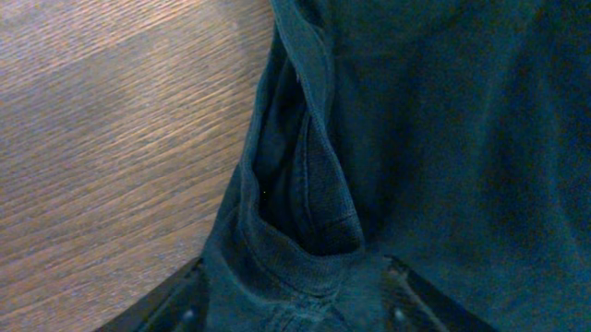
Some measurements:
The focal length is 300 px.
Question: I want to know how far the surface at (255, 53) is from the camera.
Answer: The depth is 143 millimeters.

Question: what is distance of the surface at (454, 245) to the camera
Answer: 116 millimeters, roughly.

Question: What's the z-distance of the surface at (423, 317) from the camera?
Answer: Approximately 65 millimeters.

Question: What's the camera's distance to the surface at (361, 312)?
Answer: Estimated at 114 millimeters.

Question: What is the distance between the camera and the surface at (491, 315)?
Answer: 111 millimeters.

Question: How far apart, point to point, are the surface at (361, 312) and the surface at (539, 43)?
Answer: Approximately 132 millimeters.

